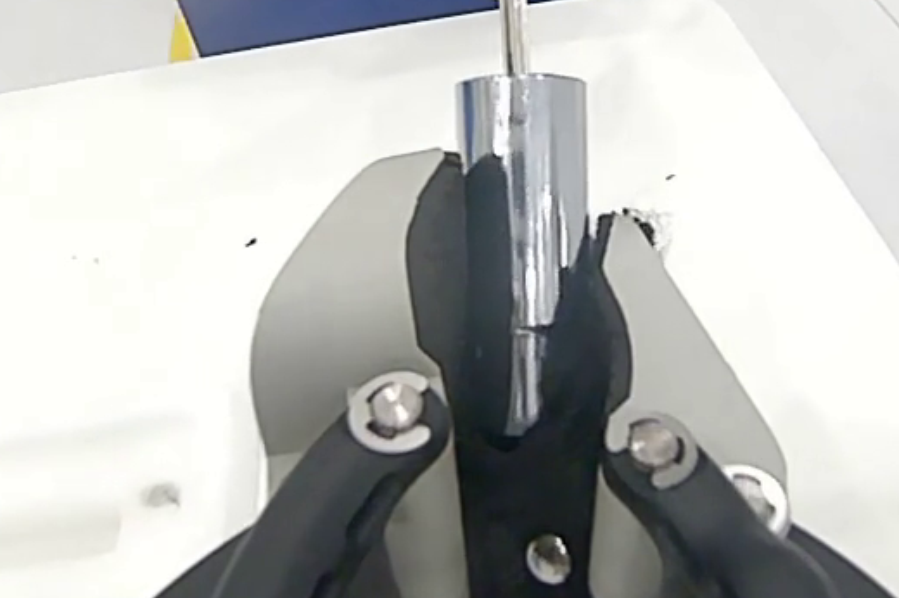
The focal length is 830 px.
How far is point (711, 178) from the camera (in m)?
0.514
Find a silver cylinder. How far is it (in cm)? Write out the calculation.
Location: (524, 149)
Edge pixels: (521, 76), (530, 425)
Size in the image = sqrt((530 - 521)^2 + (425 - 76)^2) = 349 px
Actual size: about 4.8 cm
Depth = focal length * actual size / size in the image = 830 * 4.8 / 349 = 11.4 cm
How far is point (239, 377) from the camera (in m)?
0.430
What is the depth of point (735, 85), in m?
0.572
